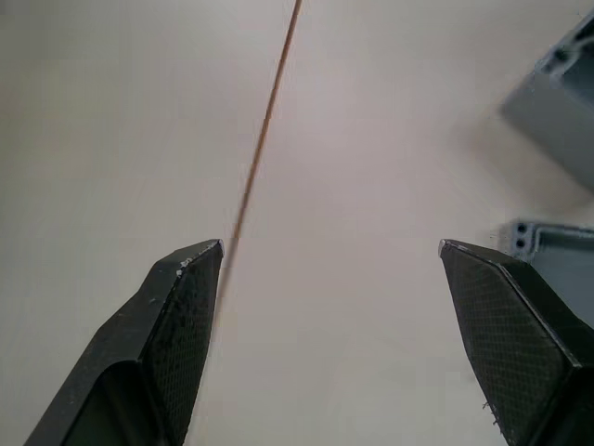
Q: Please tell me the depth of the spot at 180,347 as seen from the camera.
A) 37 millimetres
B) 69 millimetres
A: B
Q: Identify the one closer to the camera: the spot at 277,114 or the spot at 491,342.
A) the spot at 491,342
B) the spot at 277,114
A: A
Q: Compared with the spot at 542,247, is the spot at 199,340 farther from the camera?
A) No
B) Yes
A: A
Q: Where along the depth axis is the spot at 459,130, counting from the camera?
A) 194 millimetres
B) 381 millimetres
A: A
Q: Depth estimate for the spot at 256,221, please.
A) 503 millimetres
B) 205 millimetres
C) 321 millimetres
D) 786 millimetres
A: B
